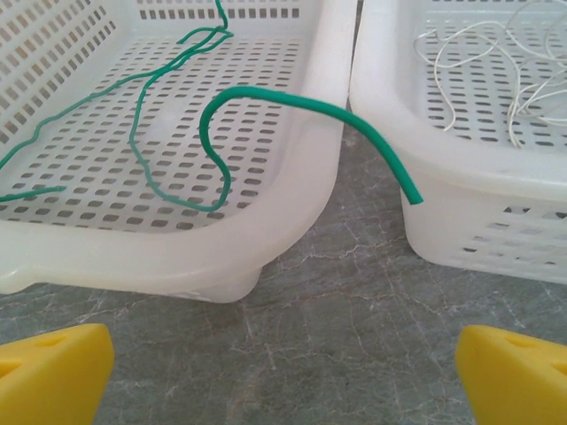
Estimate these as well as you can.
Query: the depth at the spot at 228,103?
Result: 10.6 inches.
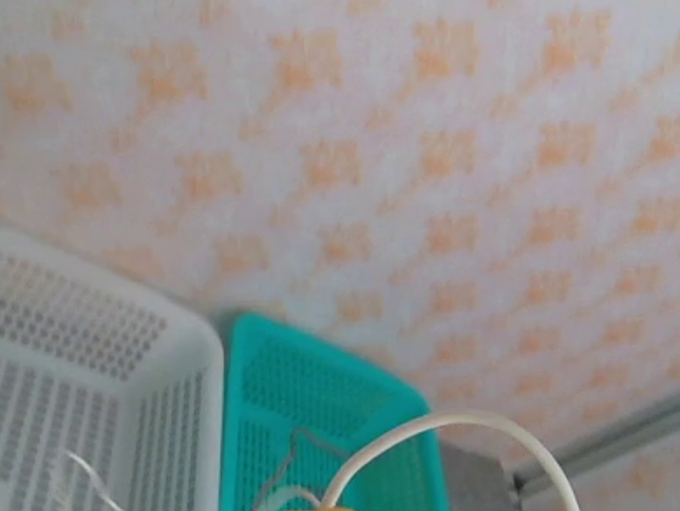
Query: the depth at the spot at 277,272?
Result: 24.9 inches.
